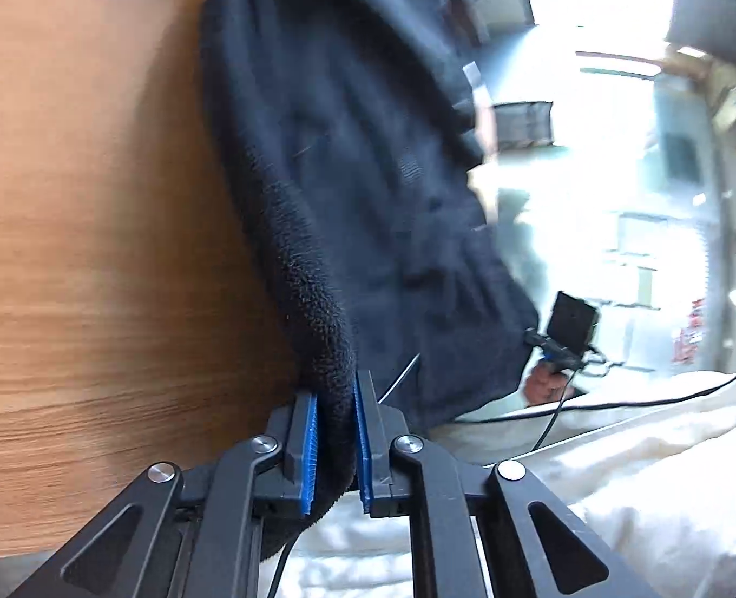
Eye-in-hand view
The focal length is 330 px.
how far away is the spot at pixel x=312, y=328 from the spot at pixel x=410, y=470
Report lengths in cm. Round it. About 5 cm.
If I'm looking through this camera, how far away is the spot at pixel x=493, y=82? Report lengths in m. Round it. About 1.61 m.
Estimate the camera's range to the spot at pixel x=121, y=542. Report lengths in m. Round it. About 0.04 m.
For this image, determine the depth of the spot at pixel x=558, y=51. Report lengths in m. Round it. About 1.41 m.
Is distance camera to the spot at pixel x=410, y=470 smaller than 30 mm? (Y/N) N.
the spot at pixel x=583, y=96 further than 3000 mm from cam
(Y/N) N.
